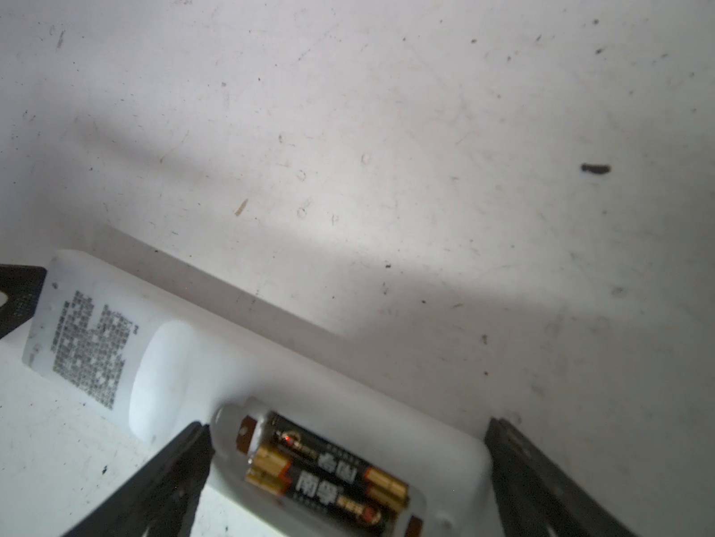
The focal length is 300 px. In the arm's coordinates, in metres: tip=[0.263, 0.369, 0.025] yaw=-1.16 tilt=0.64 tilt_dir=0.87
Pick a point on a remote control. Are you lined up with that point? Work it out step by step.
Remote control: pixel (181, 368)
Spot straight below the gripper: (345, 436)
Offset right in the image: about -0.060 m
Offset up in the image: about 0.017 m
Image right, in the arm's axes = (cos(yaw), sin(yaw)) = (cos(-1.16), sin(-1.16)) = (0.399, -0.917)
Image up, in the arm's axes = (-sin(yaw), cos(yaw)) = (0.917, 0.399)
Move = offset right * image right + offset up * image up = -0.060 * (0.399, -0.917) + 0.017 * (0.917, 0.399) = (-0.008, 0.062) m
Target = tip + move = (0.263, 0.369) + (-0.008, 0.062) = (0.255, 0.431) m
Distance to move = sqrt((-0.008)^2 + 0.062^2) = 0.063 m
Lined up (within 0.02 m)? 0.063 >= 0.02, so no
